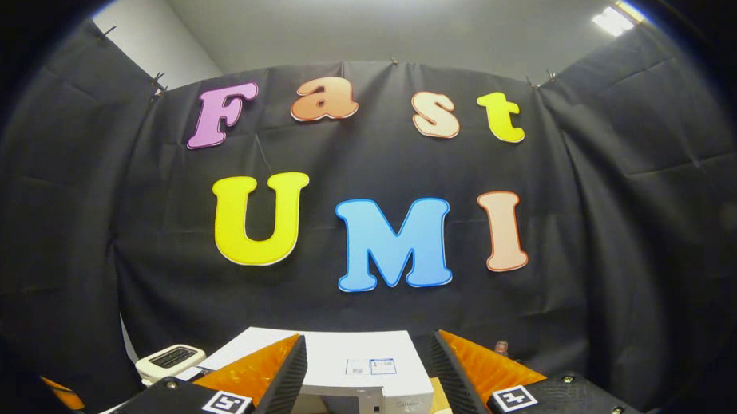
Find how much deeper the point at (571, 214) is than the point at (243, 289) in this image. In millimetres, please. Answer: Approximately 99 mm.
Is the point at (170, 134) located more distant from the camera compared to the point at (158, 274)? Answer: Yep.
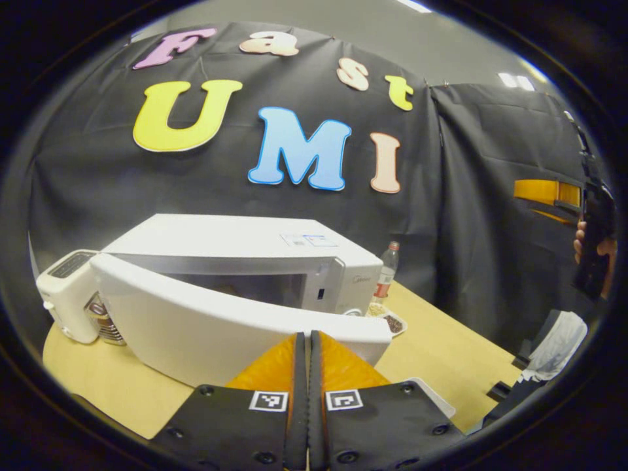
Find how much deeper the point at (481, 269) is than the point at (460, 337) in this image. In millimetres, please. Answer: Approximately 294 mm.
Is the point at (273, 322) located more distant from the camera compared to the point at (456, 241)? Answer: Nope.
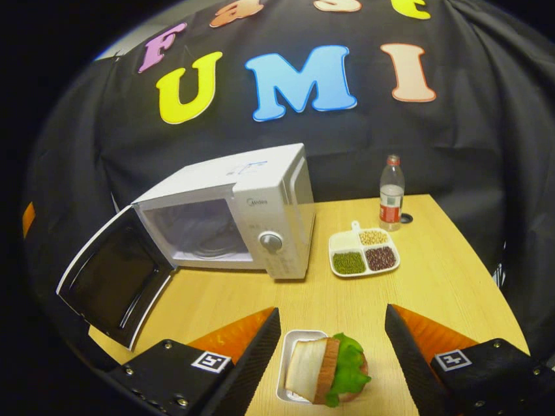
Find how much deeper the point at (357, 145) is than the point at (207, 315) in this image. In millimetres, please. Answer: Approximately 246 mm.
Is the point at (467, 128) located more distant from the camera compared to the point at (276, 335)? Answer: Yep.
